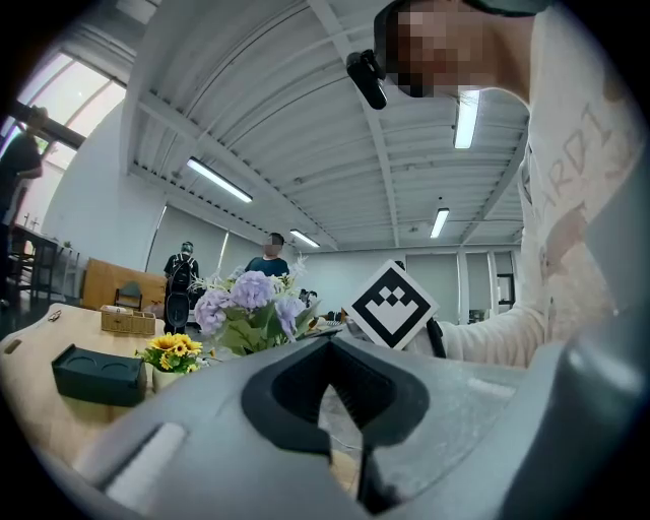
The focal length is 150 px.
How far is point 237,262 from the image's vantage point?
3882 mm

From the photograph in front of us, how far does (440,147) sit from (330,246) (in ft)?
11.661

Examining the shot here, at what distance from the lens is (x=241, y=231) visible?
12.801 feet

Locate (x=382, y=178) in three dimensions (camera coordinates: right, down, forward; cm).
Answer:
(85.6, -127.5, 209.6)

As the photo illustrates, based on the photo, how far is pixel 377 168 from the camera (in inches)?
75.69

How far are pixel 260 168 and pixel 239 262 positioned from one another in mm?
2772

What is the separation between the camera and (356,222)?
11.617 feet

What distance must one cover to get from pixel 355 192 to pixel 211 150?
7.601 ft

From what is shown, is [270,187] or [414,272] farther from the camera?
[414,272]

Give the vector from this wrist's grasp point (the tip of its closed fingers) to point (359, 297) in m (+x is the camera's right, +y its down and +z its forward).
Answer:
(0.021, -0.021, 0.024)

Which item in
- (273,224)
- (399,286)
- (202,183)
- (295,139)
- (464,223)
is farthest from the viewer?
(273,224)

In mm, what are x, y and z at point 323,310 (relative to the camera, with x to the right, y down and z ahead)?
(-92, 1534, 4642)

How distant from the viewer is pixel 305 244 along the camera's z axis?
4.734 m

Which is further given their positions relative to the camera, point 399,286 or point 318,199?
point 318,199

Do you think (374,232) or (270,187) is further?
(374,232)

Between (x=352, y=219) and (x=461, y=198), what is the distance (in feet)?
7.354

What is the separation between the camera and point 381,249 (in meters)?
4.451

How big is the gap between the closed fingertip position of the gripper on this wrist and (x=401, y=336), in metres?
0.056

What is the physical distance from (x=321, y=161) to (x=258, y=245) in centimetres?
338.4

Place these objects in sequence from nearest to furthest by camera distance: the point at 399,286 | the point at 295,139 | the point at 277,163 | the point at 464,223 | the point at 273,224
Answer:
the point at 399,286
the point at 295,139
the point at 277,163
the point at 464,223
the point at 273,224

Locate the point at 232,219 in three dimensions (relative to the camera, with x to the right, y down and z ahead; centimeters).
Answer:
(-252.8, -111.4, 364.7)

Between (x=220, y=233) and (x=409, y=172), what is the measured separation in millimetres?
4378

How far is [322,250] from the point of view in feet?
16.361

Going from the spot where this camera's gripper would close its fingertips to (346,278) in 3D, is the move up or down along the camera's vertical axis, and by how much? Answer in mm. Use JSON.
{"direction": "down", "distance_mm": 482}

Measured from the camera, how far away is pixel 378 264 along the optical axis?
4.400 metres

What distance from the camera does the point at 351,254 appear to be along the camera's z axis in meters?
4.714

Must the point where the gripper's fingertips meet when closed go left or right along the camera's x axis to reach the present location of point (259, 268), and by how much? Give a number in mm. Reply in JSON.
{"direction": "left", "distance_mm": 741}
